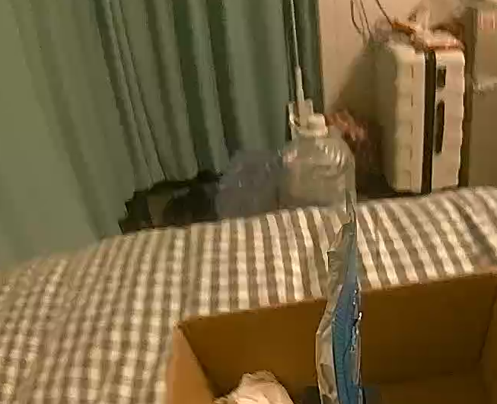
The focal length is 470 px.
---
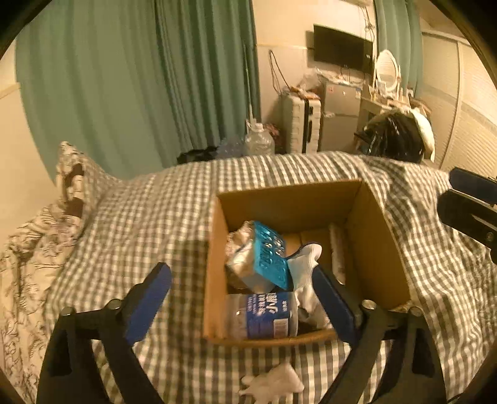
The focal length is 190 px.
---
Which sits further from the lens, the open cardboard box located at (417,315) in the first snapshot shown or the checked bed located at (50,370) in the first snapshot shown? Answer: the checked bed
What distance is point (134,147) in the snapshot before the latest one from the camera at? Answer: 218cm
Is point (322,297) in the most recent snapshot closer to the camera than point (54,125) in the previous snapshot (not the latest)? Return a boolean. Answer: true
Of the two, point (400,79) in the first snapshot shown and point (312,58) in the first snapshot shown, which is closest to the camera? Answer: point (400,79) in the first snapshot shown
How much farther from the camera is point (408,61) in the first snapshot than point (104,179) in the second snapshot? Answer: 107cm
